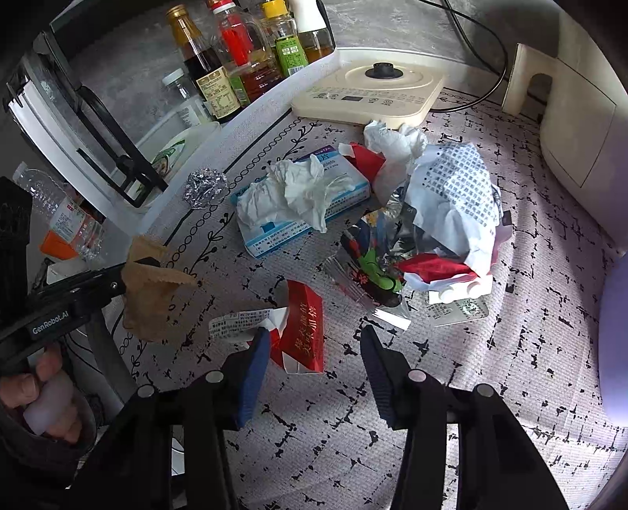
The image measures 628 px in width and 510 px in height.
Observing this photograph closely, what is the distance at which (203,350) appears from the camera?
0.161 metres

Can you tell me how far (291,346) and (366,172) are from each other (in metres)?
0.141

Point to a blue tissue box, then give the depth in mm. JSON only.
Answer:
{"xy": [277, 238], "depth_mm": 177}

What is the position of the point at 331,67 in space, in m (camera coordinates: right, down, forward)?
(0.032, -0.360, 0.318)

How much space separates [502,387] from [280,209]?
0.190 metres

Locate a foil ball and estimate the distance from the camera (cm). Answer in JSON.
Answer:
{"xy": [204, 186], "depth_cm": 20.2}

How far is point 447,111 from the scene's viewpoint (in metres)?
0.213

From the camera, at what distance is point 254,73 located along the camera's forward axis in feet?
0.858

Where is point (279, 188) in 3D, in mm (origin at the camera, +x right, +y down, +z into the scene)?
(-24, -57, 164)

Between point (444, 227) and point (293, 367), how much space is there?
0.108 m

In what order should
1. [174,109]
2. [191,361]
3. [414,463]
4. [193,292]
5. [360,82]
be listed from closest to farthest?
[414,463] → [191,361] → [193,292] → [360,82] → [174,109]

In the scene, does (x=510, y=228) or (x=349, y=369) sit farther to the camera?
(x=349, y=369)

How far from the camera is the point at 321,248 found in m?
0.177

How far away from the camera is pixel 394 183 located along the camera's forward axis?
172 millimetres

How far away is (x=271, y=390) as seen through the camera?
0.454 feet

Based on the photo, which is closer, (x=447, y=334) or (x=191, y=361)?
(x=447, y=334)

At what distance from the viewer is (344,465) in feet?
0.350

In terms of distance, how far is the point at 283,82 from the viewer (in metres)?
0.285

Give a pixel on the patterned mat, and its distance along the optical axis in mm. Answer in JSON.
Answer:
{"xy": [484, 356], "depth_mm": 115}

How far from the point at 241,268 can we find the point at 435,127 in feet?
0.838

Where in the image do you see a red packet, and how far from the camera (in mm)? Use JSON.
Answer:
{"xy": [304, 334], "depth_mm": 130}
